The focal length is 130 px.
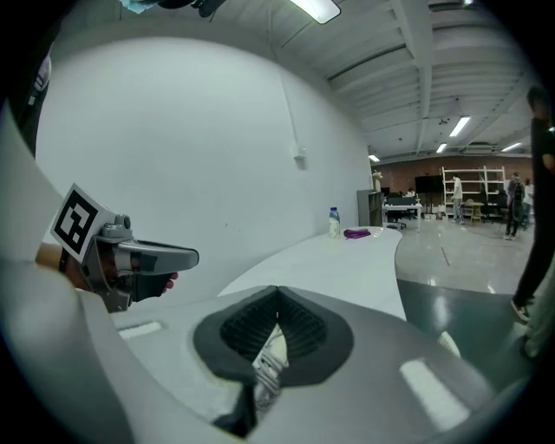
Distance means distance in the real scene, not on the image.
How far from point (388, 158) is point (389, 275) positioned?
571.4cm

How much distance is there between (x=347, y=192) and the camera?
127.6cm

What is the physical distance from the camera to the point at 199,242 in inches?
18.82

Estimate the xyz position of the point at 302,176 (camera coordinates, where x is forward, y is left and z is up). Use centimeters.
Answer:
(83.5, -15.4, 29.7)

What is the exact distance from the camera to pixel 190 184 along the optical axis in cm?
45.0

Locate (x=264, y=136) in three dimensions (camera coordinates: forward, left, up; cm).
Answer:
(64.8, 7.8, 46.9)

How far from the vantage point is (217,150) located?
0.504 m

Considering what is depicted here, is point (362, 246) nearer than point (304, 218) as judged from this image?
Yes

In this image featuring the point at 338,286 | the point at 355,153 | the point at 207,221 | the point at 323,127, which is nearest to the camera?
the point at 338,286

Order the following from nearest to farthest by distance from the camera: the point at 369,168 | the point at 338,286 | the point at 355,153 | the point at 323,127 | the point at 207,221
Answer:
the point at 338,286 → the point at 207,221 → the point at 323,127 → the point at 355,153 → the point at 369,168

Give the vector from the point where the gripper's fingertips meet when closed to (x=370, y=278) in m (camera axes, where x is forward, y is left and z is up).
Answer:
(0.257, -0.314, -0.140)

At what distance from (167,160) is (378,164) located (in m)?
6.013

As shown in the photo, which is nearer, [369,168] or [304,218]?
[304,218]

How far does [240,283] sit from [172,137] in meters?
0.647

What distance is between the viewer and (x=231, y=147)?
54.2cm

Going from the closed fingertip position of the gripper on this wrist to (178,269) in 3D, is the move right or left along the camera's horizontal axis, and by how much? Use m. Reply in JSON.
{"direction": "left", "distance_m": 0.125}

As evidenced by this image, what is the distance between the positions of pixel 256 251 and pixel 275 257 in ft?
0.338

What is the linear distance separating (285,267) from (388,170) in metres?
5.758

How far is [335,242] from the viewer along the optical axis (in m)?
0.734

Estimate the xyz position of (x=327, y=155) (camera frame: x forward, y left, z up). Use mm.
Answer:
(1030, -421, 571)

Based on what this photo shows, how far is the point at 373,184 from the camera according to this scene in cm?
200.5

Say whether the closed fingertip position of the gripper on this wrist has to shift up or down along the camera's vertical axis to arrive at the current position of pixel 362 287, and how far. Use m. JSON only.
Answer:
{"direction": "down", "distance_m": 0.153}

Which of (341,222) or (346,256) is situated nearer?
(346,256)

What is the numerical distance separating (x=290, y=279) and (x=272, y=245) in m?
0.274

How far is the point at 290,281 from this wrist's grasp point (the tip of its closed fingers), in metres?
0.380

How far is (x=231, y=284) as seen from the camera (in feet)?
1.522

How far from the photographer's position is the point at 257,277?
1.610 ft
